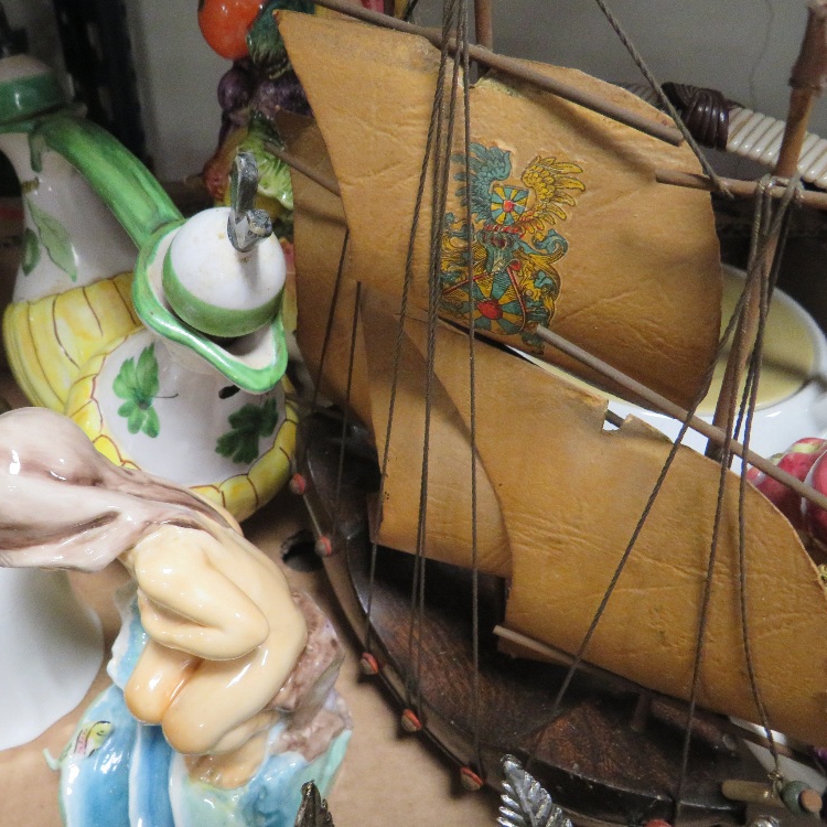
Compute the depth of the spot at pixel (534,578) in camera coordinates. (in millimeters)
Approximately 370 millimeters.

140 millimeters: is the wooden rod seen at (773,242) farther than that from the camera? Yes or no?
Yes.

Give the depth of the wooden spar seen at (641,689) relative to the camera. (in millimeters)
Approximately 372 millimeters.

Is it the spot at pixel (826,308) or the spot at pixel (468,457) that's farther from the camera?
The spot at pixel (826,308).

